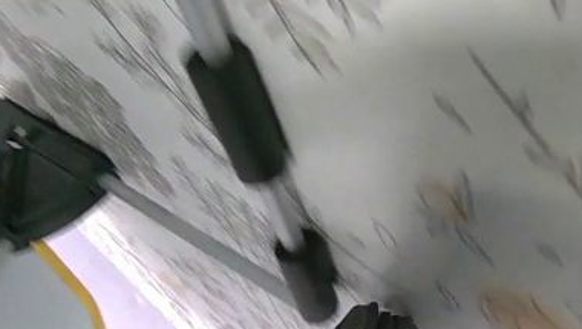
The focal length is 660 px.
Along the camera's viewing axis, the spot at (x=544, y=167) is 8 cm out.
Of the spot at (x=382, y=285) and the spot at (x=34, y=192), the lower depth value goes to the spot at (x=382, y=285).
From the camera's viewpoint, the closer of the spot at (x=176, y=250) and the spot at (x=447, y=37) is the spot at (x=447, y=37).
Seen from the camera, the spot at (x=374, y=198) lies at a depth of 11 cm.
Measured point to point, the spot at (x=447, y=37) and the spot at (x=382, y=285) are 8 cm apart.
From the lens, the spot at (x=449, y=181) is about 9 cm away.
